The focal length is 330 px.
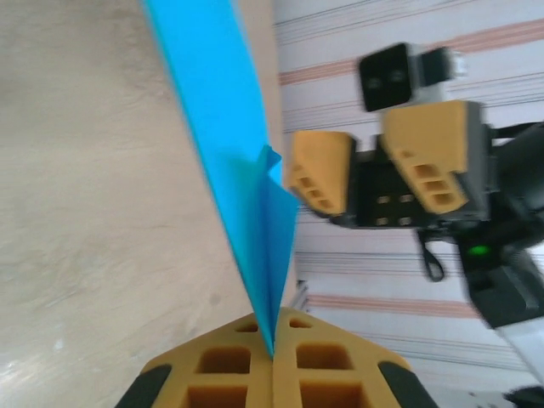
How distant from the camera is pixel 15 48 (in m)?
0.220

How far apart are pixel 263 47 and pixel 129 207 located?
44.4cm

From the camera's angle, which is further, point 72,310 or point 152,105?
point 152,105

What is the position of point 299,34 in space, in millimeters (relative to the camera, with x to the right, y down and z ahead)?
(66, -356, 701)

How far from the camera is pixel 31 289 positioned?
223 mm

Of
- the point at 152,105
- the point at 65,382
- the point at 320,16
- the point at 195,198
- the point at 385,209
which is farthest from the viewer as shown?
the point at 320,16

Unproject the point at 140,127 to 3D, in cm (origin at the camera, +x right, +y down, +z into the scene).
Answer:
(-12.5, -7.3, 32.2)

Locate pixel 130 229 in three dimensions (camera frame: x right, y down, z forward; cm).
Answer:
(-12.8, 2.6, 30.6)

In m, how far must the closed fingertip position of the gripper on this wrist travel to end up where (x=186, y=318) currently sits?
0.314

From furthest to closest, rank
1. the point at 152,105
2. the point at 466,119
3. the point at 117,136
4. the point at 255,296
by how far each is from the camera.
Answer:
the point at 152,105, the point at 117,136, the point at 466,119, the point at 255,296

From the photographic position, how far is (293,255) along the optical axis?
2.555 feet

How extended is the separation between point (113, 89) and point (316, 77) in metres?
0.502

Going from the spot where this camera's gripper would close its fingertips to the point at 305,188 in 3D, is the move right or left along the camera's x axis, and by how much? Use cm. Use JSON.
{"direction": "right", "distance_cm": 2.2}

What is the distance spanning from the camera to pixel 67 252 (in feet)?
0.812

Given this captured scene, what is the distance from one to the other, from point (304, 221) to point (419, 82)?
0.561 metres

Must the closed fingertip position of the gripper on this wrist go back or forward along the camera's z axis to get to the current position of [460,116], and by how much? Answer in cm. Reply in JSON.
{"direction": "forward", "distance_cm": 5.1}

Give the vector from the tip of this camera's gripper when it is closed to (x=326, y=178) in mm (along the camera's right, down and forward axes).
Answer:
(36, -49, 116)

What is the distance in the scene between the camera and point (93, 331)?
0.265 metres

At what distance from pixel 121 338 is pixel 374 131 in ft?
1.931

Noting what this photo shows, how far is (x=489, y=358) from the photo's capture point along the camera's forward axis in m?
0.683

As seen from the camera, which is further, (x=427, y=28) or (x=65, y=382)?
(x=427, y=28)

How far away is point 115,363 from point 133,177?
0.165m

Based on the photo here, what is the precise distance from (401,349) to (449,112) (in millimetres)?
741

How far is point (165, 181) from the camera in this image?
35.4 cm

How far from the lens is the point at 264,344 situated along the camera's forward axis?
0.231 feet

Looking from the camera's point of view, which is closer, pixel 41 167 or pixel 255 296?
pixel 255 296

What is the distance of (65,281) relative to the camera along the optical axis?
24.5 centimetres
